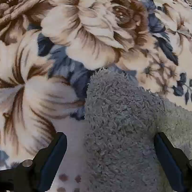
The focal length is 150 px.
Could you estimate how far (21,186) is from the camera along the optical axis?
5.4cm

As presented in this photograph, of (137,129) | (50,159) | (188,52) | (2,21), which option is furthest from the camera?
(188,52)

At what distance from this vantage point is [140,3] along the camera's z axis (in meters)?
0.213

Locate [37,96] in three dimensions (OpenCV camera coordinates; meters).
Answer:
(-0.068, 0.001, 0.154)

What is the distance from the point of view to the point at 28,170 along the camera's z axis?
2.60 inches

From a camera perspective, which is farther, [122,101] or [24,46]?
[24,46]

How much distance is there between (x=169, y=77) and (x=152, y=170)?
0.147 meters

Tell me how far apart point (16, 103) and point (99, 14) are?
17.0 centimetres

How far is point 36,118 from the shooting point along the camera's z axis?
15.0cm

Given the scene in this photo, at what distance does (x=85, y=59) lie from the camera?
173mm

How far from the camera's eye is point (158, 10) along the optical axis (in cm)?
21.9

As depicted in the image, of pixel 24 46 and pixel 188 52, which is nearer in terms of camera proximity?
pixel 24 46

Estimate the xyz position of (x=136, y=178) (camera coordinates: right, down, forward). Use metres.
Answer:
(0.031, 0.066, 0.096)

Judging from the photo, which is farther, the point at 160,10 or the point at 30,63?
the point at 160,10

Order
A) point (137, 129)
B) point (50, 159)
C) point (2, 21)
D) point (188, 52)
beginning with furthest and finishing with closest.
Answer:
point (188, 52)
point (2, 21)
point (137, 129)
point (50, 159)

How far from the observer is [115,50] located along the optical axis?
183mm

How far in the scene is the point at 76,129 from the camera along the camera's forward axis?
6.18 inches

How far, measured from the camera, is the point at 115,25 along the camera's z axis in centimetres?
19.1

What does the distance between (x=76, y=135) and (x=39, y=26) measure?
0.152 metres

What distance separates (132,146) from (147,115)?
0.028m

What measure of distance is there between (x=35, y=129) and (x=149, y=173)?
0.409 ft

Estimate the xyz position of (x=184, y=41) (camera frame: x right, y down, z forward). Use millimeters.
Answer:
(165, -104, 216)
